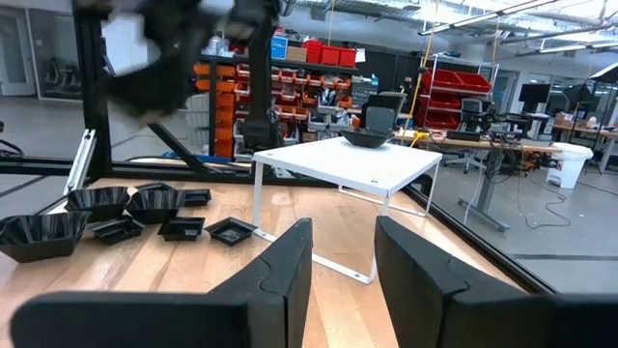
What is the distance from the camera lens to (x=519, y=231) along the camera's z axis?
8.656ft

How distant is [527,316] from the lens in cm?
3.8

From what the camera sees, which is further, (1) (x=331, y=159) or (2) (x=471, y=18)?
(2) (x=471, y=18)

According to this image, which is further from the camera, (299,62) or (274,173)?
(299,62)

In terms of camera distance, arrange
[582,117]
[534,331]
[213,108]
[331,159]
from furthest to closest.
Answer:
[582,117], [213,108], [331,159], [534,331]

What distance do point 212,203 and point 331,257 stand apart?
10.92 inches

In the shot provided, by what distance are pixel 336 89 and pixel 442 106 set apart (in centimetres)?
167.2

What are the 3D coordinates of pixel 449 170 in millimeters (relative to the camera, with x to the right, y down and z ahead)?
(1895, -58, 4216)

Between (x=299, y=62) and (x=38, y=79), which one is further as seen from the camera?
(x=38, y=79)

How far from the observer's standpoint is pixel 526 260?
218.3 centimetres

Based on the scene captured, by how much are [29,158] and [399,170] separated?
80.9cm

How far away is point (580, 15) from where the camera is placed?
14.181 feet

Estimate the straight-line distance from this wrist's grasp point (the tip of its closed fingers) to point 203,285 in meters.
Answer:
0.324

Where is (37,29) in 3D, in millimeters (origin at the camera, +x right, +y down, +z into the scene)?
(-3623, -1931, 4108)

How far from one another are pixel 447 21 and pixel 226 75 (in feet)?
12.136

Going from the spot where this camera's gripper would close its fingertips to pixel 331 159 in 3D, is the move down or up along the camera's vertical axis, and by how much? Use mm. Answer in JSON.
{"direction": "up", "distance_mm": 44}

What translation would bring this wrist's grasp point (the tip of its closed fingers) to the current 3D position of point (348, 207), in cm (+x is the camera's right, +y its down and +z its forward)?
(7.2, 5.1, 56.6)

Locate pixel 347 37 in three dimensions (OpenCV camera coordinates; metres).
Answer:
(0.538, -1.980, 4.474)

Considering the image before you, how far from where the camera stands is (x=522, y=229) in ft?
8.815

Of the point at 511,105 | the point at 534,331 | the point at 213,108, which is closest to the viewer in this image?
the point at 534,331

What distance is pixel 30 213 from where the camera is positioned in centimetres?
50.7

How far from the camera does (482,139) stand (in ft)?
8.152

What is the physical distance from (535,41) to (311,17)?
3.344 meters

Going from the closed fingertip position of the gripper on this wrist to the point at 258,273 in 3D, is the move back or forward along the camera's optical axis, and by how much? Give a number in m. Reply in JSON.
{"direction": "back", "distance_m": 0.042}

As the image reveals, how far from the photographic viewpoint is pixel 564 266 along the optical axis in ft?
7.057

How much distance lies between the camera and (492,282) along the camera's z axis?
0.200ft

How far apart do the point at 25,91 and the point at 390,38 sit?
5.136 meters
